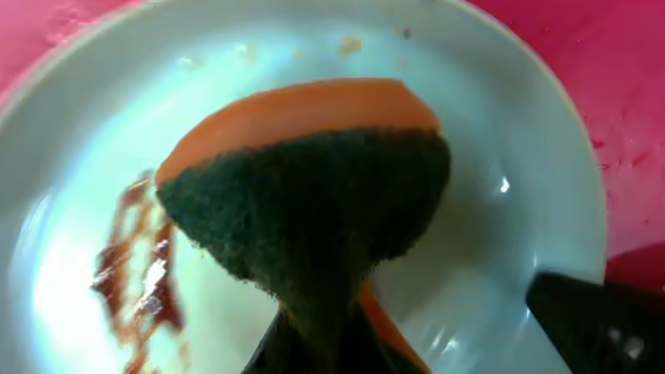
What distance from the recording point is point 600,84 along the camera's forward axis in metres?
0.134

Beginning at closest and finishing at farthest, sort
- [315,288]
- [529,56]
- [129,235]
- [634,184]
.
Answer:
[315,288] → [129,235] → [529,56] → [634,184]

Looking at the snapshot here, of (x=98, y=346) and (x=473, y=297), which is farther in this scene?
(x=473, y=297)

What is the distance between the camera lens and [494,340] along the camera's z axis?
142 millimetres

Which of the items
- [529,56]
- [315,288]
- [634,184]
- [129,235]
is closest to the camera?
[315,288]

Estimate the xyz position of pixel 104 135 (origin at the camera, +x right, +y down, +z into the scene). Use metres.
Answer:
(-0.055, -0.013, 0.090)

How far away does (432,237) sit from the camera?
128 mm

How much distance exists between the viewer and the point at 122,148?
0.300 feet

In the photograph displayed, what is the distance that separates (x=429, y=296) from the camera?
0.135 m

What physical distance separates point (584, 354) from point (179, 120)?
5.52 inches

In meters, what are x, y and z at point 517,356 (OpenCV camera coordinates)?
(0.067, 0.062, 0.141)

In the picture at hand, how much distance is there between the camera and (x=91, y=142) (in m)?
0.091

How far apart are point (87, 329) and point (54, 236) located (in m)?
0.029

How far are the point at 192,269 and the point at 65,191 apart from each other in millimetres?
38

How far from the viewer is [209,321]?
0.374 ft

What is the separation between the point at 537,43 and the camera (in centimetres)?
12.4

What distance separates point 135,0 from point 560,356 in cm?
16.9

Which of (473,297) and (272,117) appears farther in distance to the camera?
(473,297)

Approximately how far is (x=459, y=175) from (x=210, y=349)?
9.5 centimetres

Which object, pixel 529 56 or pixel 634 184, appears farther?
pixel 634 184

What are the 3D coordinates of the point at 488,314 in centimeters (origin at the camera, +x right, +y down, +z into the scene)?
(5.7, 4.6, 14.1)

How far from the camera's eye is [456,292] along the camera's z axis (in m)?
0.137
